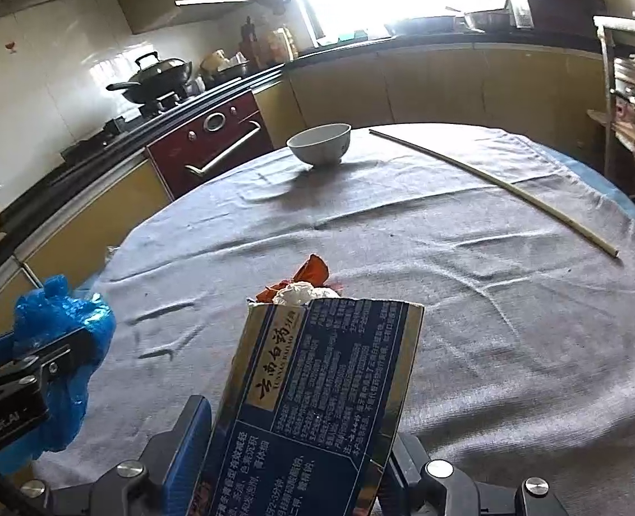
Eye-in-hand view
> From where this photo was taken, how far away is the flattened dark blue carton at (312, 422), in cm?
approximately 9 centimeters
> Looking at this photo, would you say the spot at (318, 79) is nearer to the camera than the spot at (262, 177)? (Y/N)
N
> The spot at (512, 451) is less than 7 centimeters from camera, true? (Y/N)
N
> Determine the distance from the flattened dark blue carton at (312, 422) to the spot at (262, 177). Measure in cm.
approximately 61 centimeters
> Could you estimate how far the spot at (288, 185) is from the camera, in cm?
approximately 57 centimeters
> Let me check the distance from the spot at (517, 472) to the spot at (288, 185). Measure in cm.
approximately 52 centimeters
